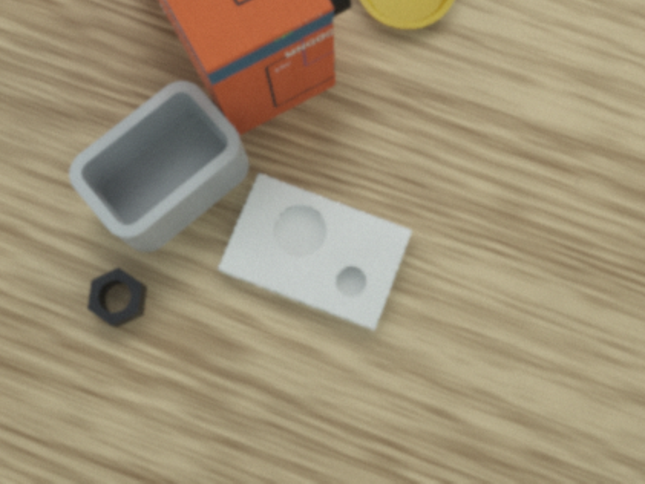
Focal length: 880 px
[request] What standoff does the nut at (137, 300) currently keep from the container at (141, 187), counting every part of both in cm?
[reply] 1.3 cm
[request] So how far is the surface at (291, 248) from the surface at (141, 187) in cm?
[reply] 8.7 cm
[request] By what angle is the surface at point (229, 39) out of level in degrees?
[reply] 0 degrees
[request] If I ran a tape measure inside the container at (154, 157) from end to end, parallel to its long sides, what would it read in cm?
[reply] 6.7 cm
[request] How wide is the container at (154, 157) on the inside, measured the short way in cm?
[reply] 3.9 cm
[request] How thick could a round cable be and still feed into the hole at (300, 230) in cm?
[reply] 2.8 cm
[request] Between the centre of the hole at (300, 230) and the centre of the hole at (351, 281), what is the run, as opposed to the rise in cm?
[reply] 3.8 cm
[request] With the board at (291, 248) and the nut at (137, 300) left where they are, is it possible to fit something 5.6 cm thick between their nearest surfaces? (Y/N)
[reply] N
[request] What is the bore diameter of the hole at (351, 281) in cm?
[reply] 1.6 cm
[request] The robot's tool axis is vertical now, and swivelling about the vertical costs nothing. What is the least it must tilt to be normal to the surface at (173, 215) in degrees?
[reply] 89 degrees
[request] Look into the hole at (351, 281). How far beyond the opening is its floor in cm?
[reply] 0.8 cm
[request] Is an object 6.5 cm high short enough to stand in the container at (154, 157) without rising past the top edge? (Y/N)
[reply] N
